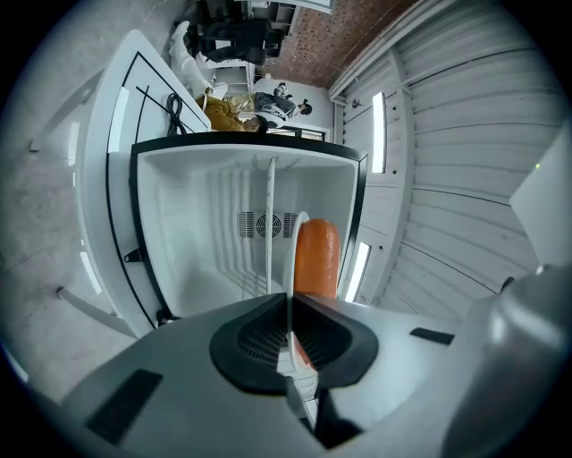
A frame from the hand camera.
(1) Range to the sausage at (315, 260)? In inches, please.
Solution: 5.0 inches.
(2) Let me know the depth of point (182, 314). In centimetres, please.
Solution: 25.0 centimetres.
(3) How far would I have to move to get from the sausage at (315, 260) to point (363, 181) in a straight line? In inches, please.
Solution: 8.2 inches.
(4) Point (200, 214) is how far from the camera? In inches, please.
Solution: 15.4 inches.
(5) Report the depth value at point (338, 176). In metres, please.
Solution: 0.269 metres.
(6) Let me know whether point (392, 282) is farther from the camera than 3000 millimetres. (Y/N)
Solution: N.
